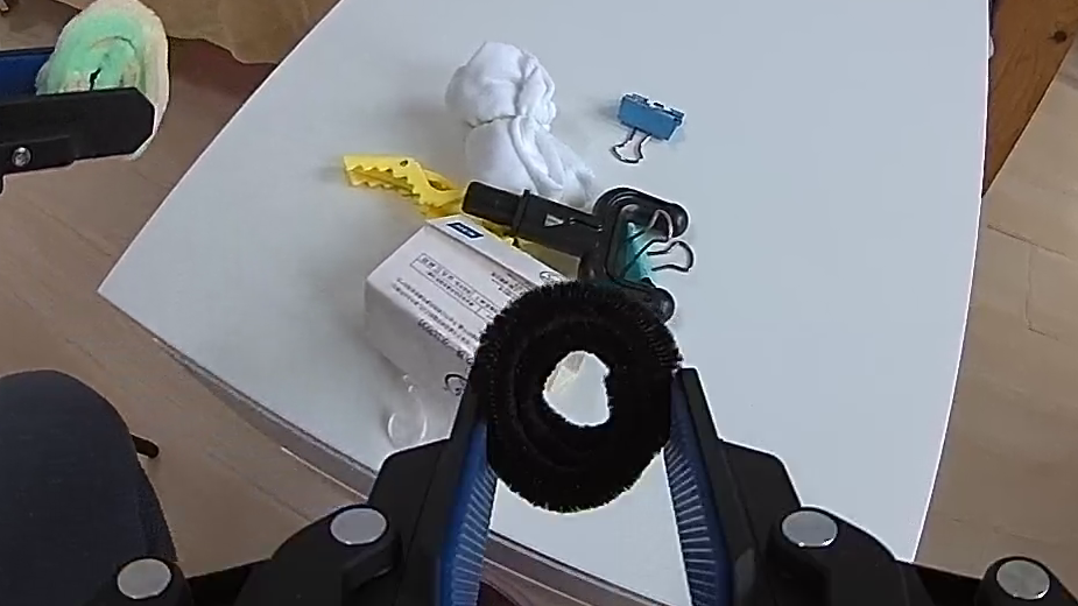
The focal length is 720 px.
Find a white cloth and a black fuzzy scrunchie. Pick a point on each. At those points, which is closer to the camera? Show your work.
White cloth: at (502, 90), depth ≈ 28.3 cm
Black fuzzy scrunchie: at (561, 463), depth ≈ 11.2 cm
Comparison: 11.2 < 28.3
Closer to the camera: black fuzzy scrunchie
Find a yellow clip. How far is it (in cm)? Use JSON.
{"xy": [399, 174], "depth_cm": 28.8}
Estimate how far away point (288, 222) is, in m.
0.29
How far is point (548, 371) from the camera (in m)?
0.12
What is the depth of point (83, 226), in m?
0.91
